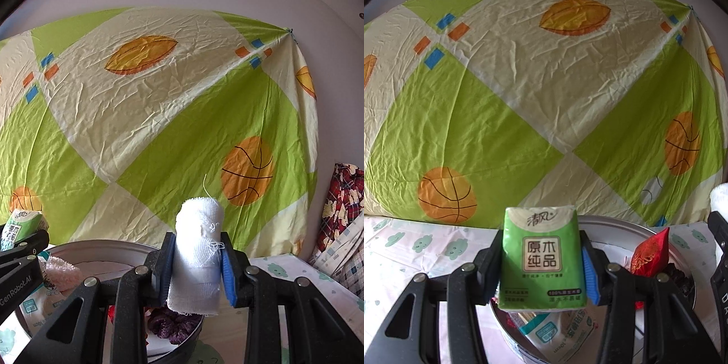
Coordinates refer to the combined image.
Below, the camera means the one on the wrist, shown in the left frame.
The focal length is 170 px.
Is the white gauze roll @ (198,252) nearer the camera than the pink cloth @ (60,276), or is it the reverse? The white gauze roll.
Is pixel (130,225) nearer the camera than the basin @ (95,246), or is it the reverse? The basin @ (95,246).
Is pixel (321,102) nearer the camera than pixel (146,245), or is it the reverse? Pixel (146,245).
Is pixel (83,116) nearer the camera than pixel (298,262), or is it the reverse? Pixel (83,116).
Is the separation between pixel (335,258) and the camera under 81 cm? Reply YES or NO. YES.
What's the straight distance from the white gauze roll @ (198,252) over to pixel (298,262)? ~42.2 cm.
In this picture, how far from the camera is pixel (294,268)? ~31.9 cm.
Report the point-to-point distance between pixel (335,258) and the basin @ (95,246). ~64.9 cm.
